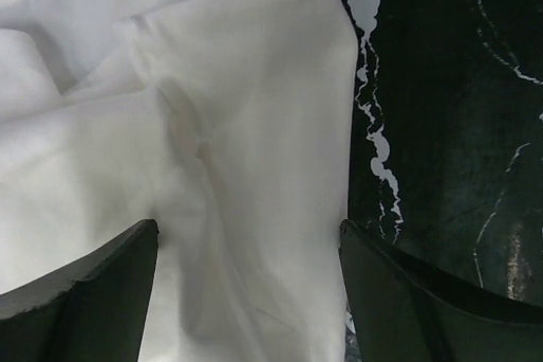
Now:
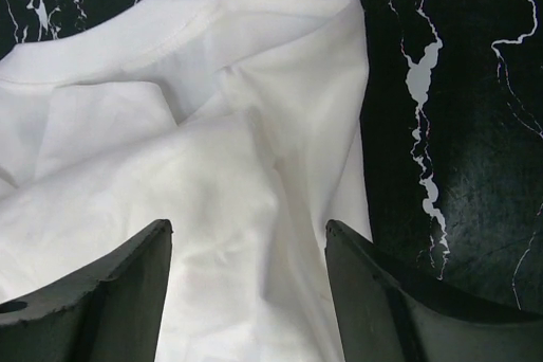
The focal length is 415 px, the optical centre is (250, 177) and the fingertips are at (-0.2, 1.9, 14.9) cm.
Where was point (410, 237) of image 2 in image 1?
[355, 205]
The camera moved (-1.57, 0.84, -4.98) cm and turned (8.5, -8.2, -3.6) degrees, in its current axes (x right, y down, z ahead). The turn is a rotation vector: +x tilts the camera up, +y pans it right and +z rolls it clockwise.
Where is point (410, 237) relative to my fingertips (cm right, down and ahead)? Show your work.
In image 1: (355, 205)
Lens distortion: small
Corrected for the turn = (355, 205) rotated by (-8.5, 8.2, 3.6) degrees = (420, 280)
Shift in y = 280 - 237 = 43 px
Pixels from centre = 280 - 177 = 103 px
Depth = (focal length * move down - pixels from centre * move ahead) / shift = (415 * 0.84 - 103 * (-4.98)) / 43 = (348.6 - (-512.94)) / 43 = 861.54 / 43 = 20.0 cm
Right of the camera = (x - centre x) * depth / focal length = (410 - 250) * 20.0 / 415 = 7.7 cm
Down from the camera = (y - centre y) * depth / focal length = (237 - 177) * 20.0 / 415 = 2.9 cm
Offset = (right, down, depth) - fingertips = (7.7, 2.9, 20.0) - (-0.2, 1.9, 14.9) = (7.9, 1.0, 5.1) cm
Would closing now pinch that exact spot? no
